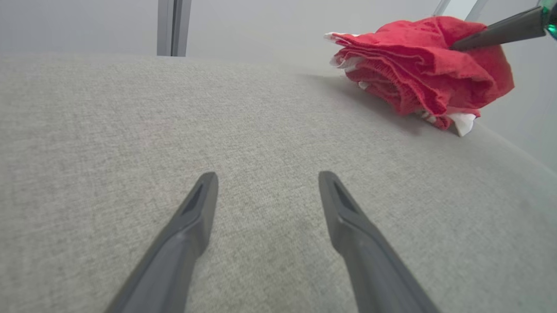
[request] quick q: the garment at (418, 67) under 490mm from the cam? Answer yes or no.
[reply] Yes.
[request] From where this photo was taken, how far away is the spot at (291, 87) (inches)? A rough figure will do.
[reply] 10in.
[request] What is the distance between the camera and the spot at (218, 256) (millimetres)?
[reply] 97mm.
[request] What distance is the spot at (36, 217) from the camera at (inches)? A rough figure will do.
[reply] 3in.
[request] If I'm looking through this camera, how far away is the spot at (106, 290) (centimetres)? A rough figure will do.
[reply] 8cm.
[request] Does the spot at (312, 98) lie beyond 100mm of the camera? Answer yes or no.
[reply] Yes.
